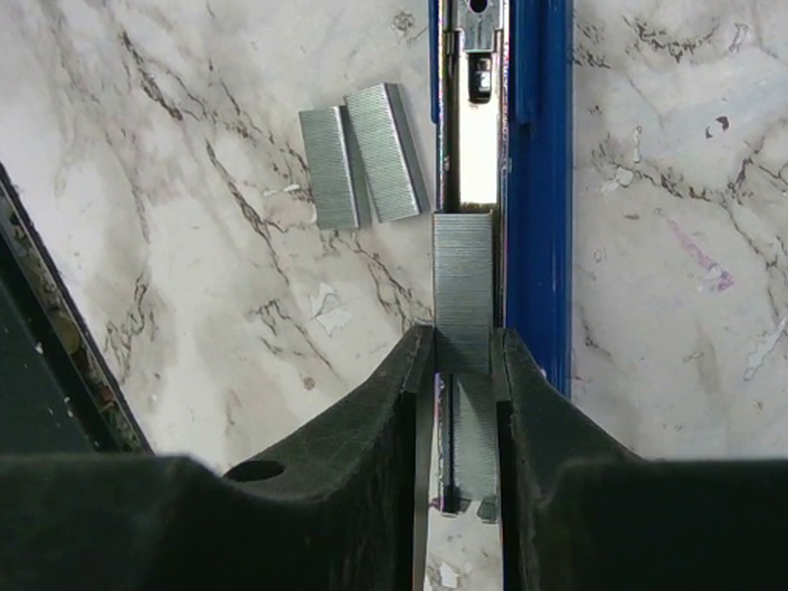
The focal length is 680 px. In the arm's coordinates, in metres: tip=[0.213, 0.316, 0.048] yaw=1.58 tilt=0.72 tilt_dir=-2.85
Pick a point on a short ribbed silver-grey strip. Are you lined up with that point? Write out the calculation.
Short ribbed silver-grey strip: at (376, 110)
Spot straight below the gripper: (469, 340)
Offset right in the picture ≈ -0.033 m
Offset up in the picture ≈ 0.050 m
Picture right, in the arm's axes = (cos(yaw), sin(yaw)) = (cos(1.58), sin(1.58)) = (-0.009, 1.000)
Picture up, in the arm's axes = (-sin(yaw), cos(yaw)) = (-1.000, -0.009)
Move = offset right · picture right + offset up · picture up = -0.033 · (-0.009, 1.000) + 0.050 · (-1.000, -0.009) = (-0.050, -0.033) m
Target = tip + move = (0.213, 0.316) + (-0.050, -0.033) = (0.163, 0.283) m
Length of the move = √((-0.050)² + (-0.033)²) = 0.060 m
Lined up (within 0.02 m)? 0.060 ≥ 0.02, so no
